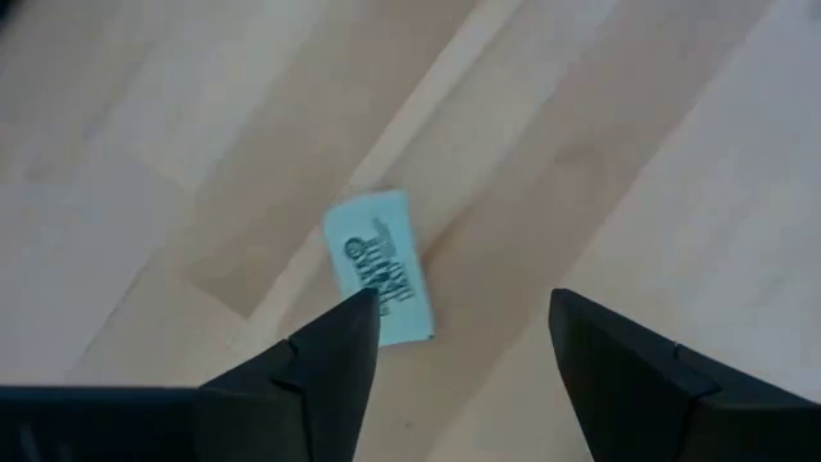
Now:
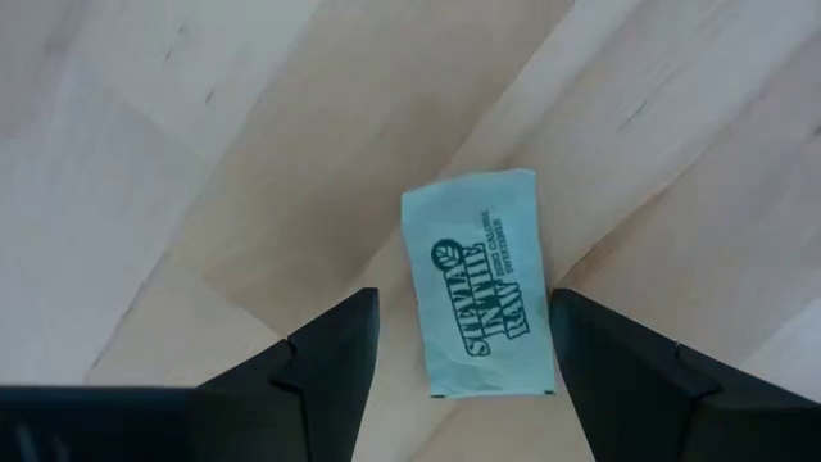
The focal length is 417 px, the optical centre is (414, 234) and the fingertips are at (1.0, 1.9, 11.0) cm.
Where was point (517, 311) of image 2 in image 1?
[403, 281]
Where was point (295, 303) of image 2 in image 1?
[249, 288]
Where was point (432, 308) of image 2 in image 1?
[350, 286]
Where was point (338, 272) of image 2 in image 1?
[275, 263]
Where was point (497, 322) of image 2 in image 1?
[390, 290]
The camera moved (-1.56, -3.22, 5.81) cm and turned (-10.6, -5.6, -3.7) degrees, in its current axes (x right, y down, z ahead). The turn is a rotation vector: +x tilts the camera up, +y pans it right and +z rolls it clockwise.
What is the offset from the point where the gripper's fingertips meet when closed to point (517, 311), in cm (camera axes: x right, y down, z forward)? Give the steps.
Match in image 1: (403, 281)
Lens distortion: small
Without the rotation = (403, 281) rotated by (10.6, 5.6, 3.7) degrees = (443, 204)
Shift in y = 204 - 311 = -107 px
Pixels from centre = 204 - 234 = -30 px
Depth = (focal length × move down - pixels from centre × move ahead) / shift = (417 × (-3.22) - (-30) × 5.81) / (-107) = (-1342.74 - (-174.3)) / (-107) = -1168.44 / (-107) = 10.9 cm
Right of the camera = (x - centre x) × depth / focal length = (517 - 414) × 10.9 / 417 = 2.7 cm
Down from the camera = (y - centre y) × depth / focal length = (311 - 234) × 10.9 / 417 = 2.0 cm
From the fingertips = (right, down, depth) - fingertips = (2.7, 2.0, 10.9) - (1.0, 1.9, 11.0) = (1.7, 0.1, -0.1) cm
Would the fingertips close on that exact spot? yes
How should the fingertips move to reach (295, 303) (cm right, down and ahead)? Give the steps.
Match in image 1: (249, 288)
Lens distortion: small
Without the rotation = (249, 288) rotated by (10.6, 5.6, 3.7) degrees = (295, 201)
Shift in y = 201 - 303 = -102 px
Pixels from centre = 201 - 234 = -33 px
Depth = (focal length × move down - pixels from centre × move ahead) / shift = (417 × (-3.22) - (-33) × 5.81) / (-102) = (-1342.74 - (-191.73)) / (-102) = -1151.01 / (-102) = 11.3 cm
Right of the camera = (x - centre x) × depth / focal length = (295 - 414) × 11.3 / 417 = -3.2 cm
Down from the camera = (y - centre y) × depth / focal length = (303 - 234) × 11.3 / 417 = 1.9 cm
From the fingertips = (right, down, depth) - fingertips = (-3.2, 1.9, 11.3) - (1.0, 1.9, 11.0) = (-4.2, 0.0, 0.3) cm
Would the fingertips close on that exact spot? maybe
